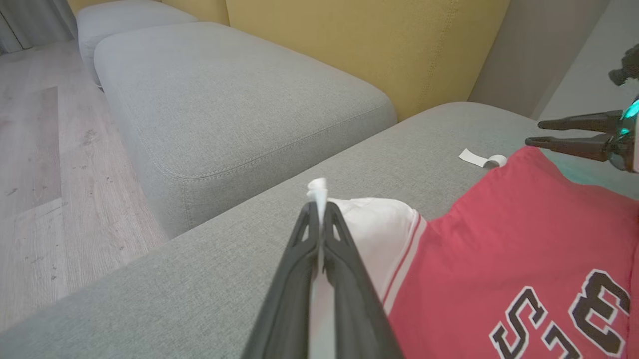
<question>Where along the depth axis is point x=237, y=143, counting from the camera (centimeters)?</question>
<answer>40.8 centimeters</answer>
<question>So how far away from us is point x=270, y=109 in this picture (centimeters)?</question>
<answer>47.1 centimeters</answer>
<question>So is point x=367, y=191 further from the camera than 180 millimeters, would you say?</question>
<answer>yes</answer>
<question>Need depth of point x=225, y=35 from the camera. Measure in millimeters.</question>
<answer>902 millimeters</answer>
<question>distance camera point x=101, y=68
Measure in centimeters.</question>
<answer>77.8 centimeters</answer>
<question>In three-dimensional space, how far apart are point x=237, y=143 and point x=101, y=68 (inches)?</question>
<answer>30.4 inches</answer>
